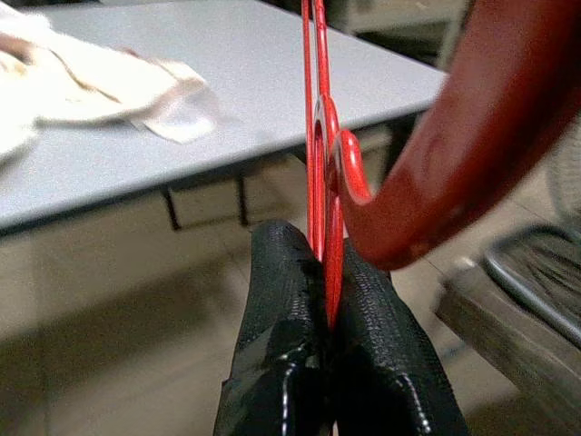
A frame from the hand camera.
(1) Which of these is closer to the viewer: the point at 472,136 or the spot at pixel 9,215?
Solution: The point at 472,136.
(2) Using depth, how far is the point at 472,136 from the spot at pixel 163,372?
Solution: 955 mm.
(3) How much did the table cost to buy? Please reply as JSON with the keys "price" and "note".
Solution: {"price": null, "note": "The photo doesn't show what the table cost, so I can't tell."}
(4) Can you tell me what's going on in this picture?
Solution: A black two-fingered gripper is holding a glossy red object that looks like a hanger, with a pale table and a crumpled cream cloth behind it.
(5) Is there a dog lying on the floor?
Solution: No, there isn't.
